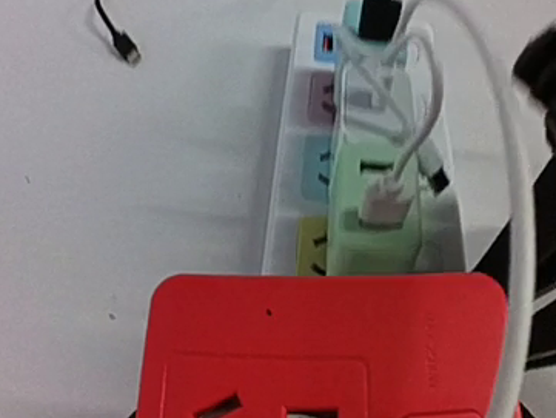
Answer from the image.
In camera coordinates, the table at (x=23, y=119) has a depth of 27.3 centimetres.
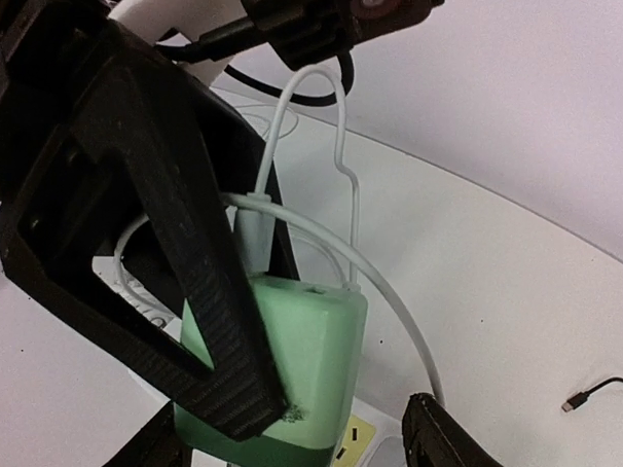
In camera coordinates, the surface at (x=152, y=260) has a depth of 10.5 centimetres.
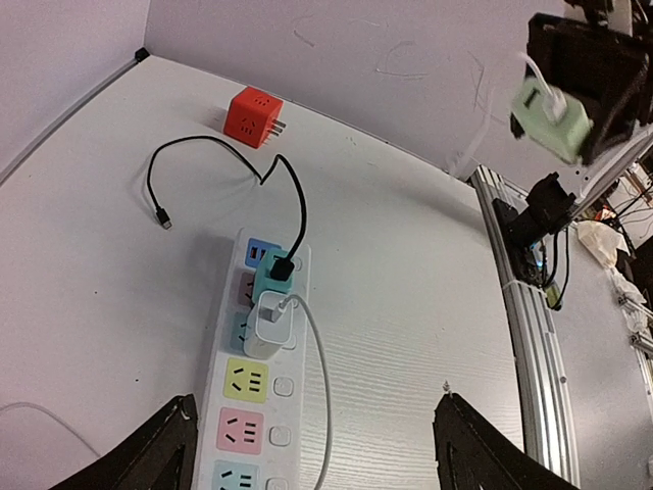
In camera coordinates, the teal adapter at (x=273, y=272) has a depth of 26.5 centimetres.
